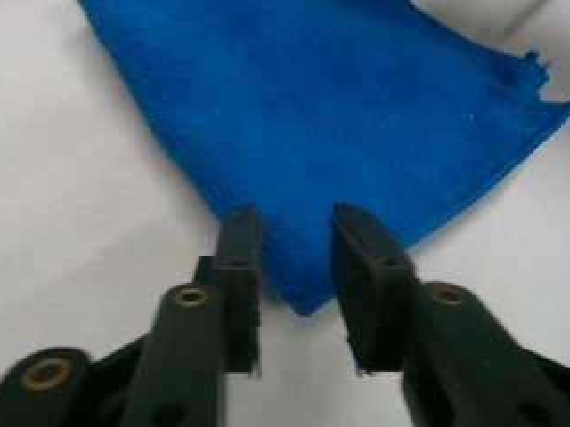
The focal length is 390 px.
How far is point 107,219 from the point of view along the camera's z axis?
12.6cm

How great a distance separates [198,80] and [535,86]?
163 millimetres

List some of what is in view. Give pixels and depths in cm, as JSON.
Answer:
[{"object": "cloth", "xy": [341, 134], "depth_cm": 15.4}]

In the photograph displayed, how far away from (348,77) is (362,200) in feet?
0.20

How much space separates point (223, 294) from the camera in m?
0.07

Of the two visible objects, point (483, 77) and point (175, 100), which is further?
point (483, 77)

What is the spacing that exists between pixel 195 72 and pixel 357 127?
0.222 feet

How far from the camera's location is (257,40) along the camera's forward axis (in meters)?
0.17

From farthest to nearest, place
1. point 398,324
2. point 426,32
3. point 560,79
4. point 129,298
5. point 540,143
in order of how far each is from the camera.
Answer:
point 560,79 → point 426,32 → point 540,143 → point 129,298 → point 398,324

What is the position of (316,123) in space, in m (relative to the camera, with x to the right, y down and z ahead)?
(0.012, -0.035, 0.154)

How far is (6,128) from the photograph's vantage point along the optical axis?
131 mm

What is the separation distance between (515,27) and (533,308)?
169 millimetres

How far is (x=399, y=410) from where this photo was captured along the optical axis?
0.408 ft

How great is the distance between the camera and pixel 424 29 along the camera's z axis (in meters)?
0.20

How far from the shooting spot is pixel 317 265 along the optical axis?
4.56 inches

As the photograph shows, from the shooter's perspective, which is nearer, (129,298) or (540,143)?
(129,298)

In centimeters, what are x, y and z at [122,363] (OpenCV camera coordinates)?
(-2.7, 2.5, 6.1)

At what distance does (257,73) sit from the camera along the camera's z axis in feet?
0.53
